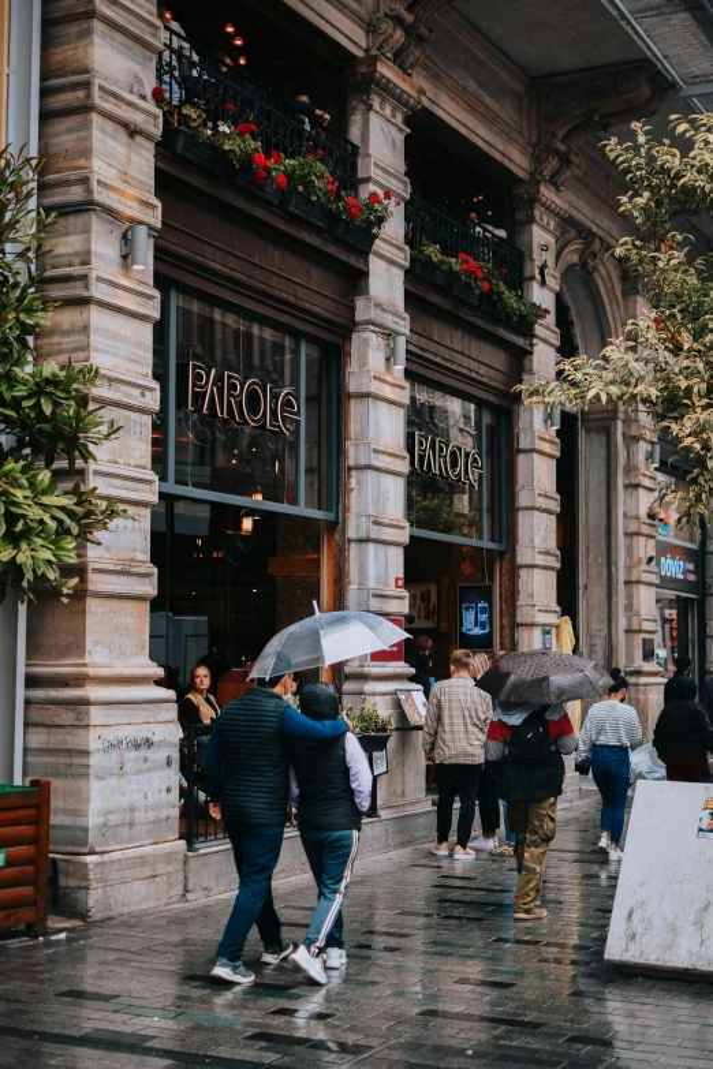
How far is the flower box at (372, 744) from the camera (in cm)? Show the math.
Endpoints: (356, 736), (391, 736)
True size ≈ 33.7 cm
Size in pixels = 391 - 356 = 35 px
Focal length ≈ 1400 px
Distance from the camera = focal length * true size / size in pixels = 1400 * 33.7 / 35 = 1348.0 cm
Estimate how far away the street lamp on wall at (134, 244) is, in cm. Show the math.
Endpoints: (135, 223), (134, 269)
True size ≈ 34.3 cm
Size in pixels = sqrt((135 - 134)^2 + (269 - 223)^2) = 46 px
Distance from the camera = focal length * true size / size in pixels = 1400 * 34.3 / 46 = 1043.9 cm
